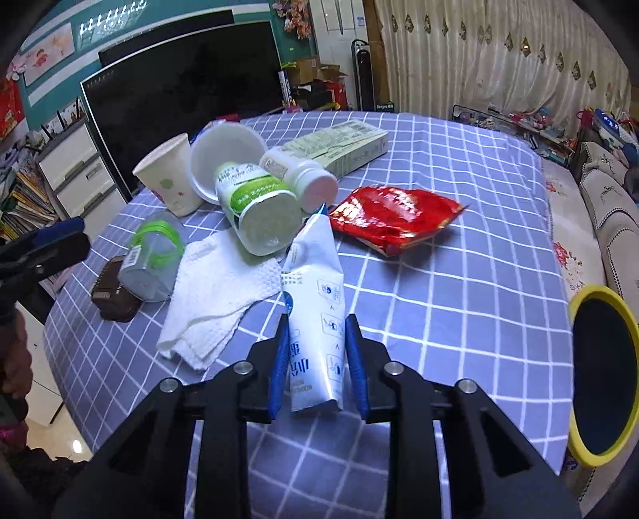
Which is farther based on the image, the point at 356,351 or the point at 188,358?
the point at 188,358

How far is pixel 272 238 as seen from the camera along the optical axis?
0.180 metres

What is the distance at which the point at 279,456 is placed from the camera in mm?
101

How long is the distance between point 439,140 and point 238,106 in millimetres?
1669

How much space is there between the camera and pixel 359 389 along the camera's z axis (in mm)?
75

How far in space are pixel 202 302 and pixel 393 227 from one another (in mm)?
153

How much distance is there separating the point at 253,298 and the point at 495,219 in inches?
8.84

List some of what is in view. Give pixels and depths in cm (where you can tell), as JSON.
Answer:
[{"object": "crumpled red foil snack bag", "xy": [393, 217], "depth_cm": 18.3}, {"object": "flat white-and-blue plastic pouch", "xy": [317, 315], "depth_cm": 11.2}, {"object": "blue-and-white checked tablecloth", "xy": [459, 288], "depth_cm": 15.1}, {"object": "yellow-rimmed round bin", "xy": [603, 379]}]

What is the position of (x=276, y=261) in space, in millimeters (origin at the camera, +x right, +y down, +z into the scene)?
(-31, 0, 184)

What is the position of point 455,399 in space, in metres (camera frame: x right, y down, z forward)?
(0.045, 0.045, 0.061)

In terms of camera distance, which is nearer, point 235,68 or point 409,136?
point 409,136

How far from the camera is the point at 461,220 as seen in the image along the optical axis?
19.0 centimetres

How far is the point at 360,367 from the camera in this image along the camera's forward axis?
8.2 centimetres

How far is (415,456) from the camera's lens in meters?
0.042

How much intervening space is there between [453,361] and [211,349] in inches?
5.97

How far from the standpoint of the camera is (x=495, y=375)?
4.25 inches

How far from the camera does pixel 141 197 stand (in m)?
0.336

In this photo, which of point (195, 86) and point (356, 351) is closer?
point (356, 351)
